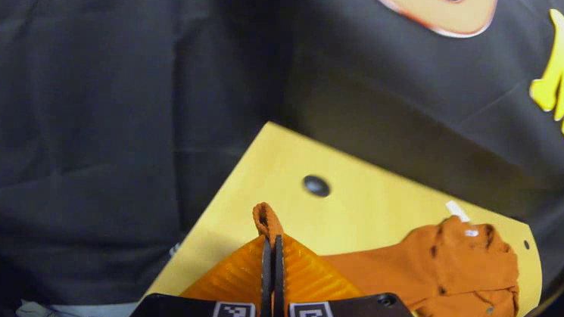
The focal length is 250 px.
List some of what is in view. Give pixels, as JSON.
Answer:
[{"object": "ribbed cuff", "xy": [266, 219]}]

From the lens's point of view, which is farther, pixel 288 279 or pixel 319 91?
pixel 319 91

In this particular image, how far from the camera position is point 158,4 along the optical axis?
11.09 inches

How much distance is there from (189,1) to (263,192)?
15.15 inches

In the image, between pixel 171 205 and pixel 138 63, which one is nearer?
pixel 138 63

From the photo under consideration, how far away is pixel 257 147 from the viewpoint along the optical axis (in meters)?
0.425

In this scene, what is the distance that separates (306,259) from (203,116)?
451 millimetres

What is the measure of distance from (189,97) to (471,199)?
75.3cm

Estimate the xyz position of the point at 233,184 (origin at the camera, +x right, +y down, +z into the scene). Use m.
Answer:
(-0.068, 0.043, 0.334)

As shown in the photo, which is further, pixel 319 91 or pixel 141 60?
pixel 319 91

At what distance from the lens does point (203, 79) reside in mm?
436

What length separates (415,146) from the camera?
1.472ft

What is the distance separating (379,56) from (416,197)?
33.5 centimetres

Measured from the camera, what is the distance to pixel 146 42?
1.036 ft

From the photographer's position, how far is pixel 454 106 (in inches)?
14.26

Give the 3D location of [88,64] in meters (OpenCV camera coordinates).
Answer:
(-0.312, -0.161, 0.267)

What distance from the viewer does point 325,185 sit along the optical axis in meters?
0.400

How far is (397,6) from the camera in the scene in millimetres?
279
